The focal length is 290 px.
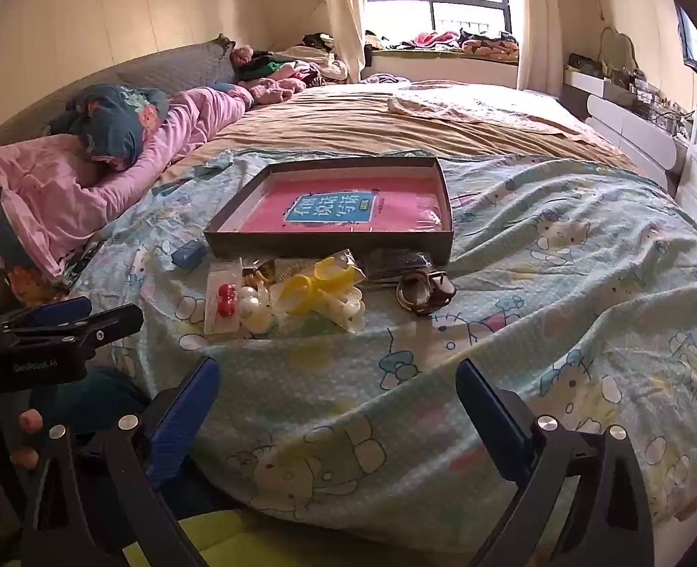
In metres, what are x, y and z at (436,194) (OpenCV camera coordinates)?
(0.131, -0.130, 0.407)

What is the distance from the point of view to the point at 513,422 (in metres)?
0.070

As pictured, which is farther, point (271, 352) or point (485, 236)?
point (485, 236)

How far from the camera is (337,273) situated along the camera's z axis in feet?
0.797

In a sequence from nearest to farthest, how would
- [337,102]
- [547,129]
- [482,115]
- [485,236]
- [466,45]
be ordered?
[485,236] → [547,129] → [482,115] → [337,102] → [466,45]

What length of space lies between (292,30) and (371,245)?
303.3 centimetres

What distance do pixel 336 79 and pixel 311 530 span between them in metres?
2.632

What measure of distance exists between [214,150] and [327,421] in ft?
3.035

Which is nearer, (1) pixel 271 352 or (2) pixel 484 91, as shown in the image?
(1) pixel 271 352

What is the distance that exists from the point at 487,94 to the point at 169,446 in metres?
1.504

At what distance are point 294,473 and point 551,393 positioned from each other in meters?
0.200

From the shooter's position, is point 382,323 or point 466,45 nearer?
point 382,323

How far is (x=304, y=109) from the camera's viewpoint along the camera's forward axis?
1068 millimetres

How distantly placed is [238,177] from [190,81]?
1536mm

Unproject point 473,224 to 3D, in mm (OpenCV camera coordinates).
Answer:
(161, -75, 346)

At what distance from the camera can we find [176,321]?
10.77 inches

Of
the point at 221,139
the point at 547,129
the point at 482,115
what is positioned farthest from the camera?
the point at 221,139

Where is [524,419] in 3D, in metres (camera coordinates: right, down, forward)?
(0.054, 0.041, 0.070)

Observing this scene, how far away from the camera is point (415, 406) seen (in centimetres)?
18.9

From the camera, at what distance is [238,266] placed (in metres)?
0.304

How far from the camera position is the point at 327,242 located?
1.011ft

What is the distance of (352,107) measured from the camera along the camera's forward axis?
0.965 m

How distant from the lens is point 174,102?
31.64 inches
